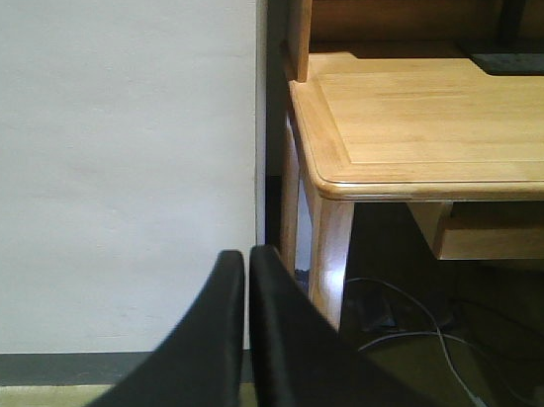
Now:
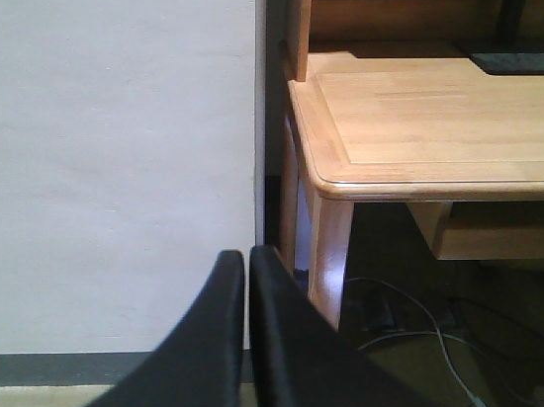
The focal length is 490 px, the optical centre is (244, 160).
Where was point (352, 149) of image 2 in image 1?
[353, 149]
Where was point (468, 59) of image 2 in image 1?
[468, 60]
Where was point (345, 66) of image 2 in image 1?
[346, 67]
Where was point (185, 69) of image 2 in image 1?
[186, 69]
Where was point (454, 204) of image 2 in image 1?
[455, 205]
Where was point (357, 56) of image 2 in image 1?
[358, 57]
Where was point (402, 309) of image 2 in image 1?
[402, 309]
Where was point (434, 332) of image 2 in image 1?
[435, 332]
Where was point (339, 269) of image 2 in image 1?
[340, 269]
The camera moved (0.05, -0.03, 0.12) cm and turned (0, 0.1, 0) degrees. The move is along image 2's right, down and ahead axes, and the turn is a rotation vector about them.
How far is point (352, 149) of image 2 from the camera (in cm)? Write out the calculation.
Same point in image 1: (353, 149)
Lens distortion: small
Without the rotation = (353, 149) rotated by (0, -0.1, 0) degrees = (352, 149)
Shift in x = 352 - 352 = 0 px, too small to triangulate
Depth by eye ~ 57.5 cm
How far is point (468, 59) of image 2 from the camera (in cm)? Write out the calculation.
Same point in image 1: (468, 60)
Lens distortion: small
Without the rotation = (468, 60) rotated by (0, -0.1, 0) degrees = (467, 60)
Shift in x = 467 - 468 = -1 px, too small to triangulate
Depth by eye ~ 84.3 cm
